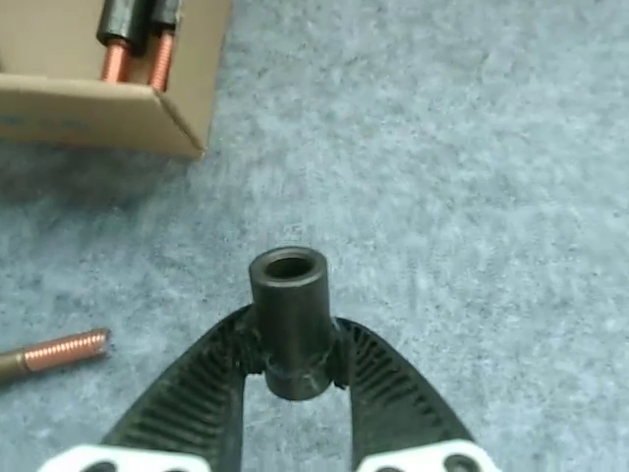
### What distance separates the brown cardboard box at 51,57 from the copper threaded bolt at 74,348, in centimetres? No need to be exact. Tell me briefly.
About 12 cm, straight-line.

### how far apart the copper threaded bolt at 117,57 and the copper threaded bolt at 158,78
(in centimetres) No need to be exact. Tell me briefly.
Roughly 2 cm.

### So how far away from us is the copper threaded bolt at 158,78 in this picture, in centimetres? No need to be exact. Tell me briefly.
Estimated at 17 cm.

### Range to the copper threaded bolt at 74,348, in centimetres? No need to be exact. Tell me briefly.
The depth is 16 cm.

